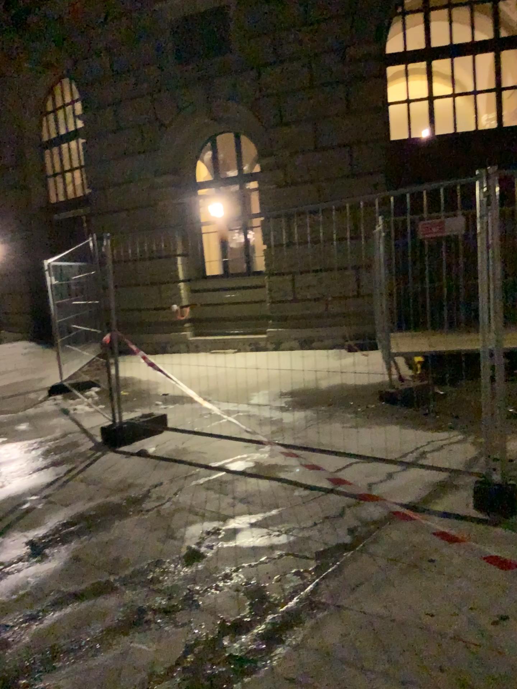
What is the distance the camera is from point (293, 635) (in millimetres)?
2336

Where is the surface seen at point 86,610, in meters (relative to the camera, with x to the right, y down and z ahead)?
(-0.78, 1.25, 2.61)

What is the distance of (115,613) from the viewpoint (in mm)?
2570

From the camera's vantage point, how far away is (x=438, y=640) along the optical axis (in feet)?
7.31

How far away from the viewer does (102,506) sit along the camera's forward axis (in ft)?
12.6

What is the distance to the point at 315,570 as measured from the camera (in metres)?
2.81

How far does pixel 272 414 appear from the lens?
14.5ft

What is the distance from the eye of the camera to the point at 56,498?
403cm

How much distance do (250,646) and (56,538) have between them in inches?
62.8

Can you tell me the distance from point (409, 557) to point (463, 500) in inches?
24.5

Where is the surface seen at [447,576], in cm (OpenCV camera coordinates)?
(87, 110, 264)

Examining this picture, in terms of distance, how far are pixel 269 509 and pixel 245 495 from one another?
11.3 inches

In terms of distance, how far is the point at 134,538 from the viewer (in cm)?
331

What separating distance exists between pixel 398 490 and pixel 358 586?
3.59 feet

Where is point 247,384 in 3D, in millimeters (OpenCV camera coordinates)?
(-76, 379, 4535)

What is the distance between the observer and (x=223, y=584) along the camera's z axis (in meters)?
2.74
